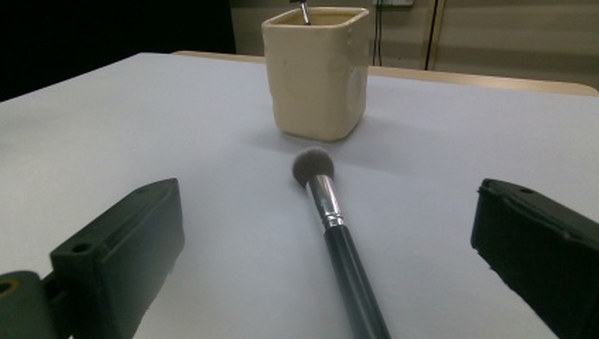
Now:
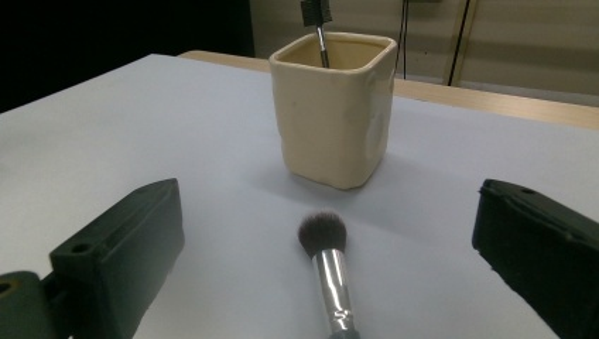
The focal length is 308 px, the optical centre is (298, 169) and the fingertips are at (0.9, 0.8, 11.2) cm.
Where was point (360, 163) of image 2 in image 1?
[343, 114]
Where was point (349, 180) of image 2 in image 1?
[334, 131]
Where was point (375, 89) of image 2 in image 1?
[352, 45]
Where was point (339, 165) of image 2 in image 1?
[324, 117]
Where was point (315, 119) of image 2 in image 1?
[303, 73]
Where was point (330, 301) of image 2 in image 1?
[324, 208]
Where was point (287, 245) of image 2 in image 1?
[283, 184]
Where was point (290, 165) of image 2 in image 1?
[281, 125]
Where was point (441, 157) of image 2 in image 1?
[414, 116]
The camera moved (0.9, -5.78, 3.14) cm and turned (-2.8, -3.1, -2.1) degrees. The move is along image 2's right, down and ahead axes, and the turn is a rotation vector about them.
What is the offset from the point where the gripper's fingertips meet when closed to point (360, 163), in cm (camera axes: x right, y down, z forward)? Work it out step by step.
In image 1: (343, 114)
Lens distortion: small
Corrected for the turn = (343, 114) rotated by (2.8, 3.1, 2.1) degrees = (363, 100)
Shift in y = 100 - 163 = -63 px
Pixels from centre = 100 - 169 = -69 px
Depth = (focal length × move down - pixels from centre × move ahead) / shift = (308 × (-5.78) - (-69) × 3.14) / (-63) = (-1780.24 - (-216.66)) / (-63) = -1563.58 / (-63) = 24.8 cm
Right of the camera ≈ 5.1 cm
Down from the camera ≈ -0.6 cm
Offset = (right, down, depth) - fingertips = (5.1, -0.6, 24.8) - (0.9, 0.8, 11.2) = (4.2, -1.4, 13.6) cm
Would closing now pinch that exact spot? no
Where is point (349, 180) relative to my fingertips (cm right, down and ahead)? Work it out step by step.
In image 1: (334, 131)
Lens distortion: small
Corrected for the turn = (334, 131) rotated by (2.8, 3.1, 2.1) degrees = (353, 117)
Shift in y = 117 - 180 = -63 px
Pixels from centre = 117 - 169 = -52 px
Depth = (focal length × move down - pixels from centre × move ahead) / shift = (308 × (-5.78) - (-52) × 3.14) / (-63) = (-1780.24 - (-163.28)) / (-63) = -1616.96 / (-63) = 25.7 cm
Right of the camera = (x - centre x) × depth / focal length = (349 - 298) × 25.7 / 308 = 4.3 cm
Down from the camera = (y - centre y) × depth / focal length = (180 - 169) × 25.7 / 308 = 0.9 cm
Offset = (right, down, depth) - fingertips = (4.3, 0.9, 25.7) - (0.9, 0.8, 11.2) = (3.4, 0.1, 14.5) cm
Would closing now pinch that exact spot? no
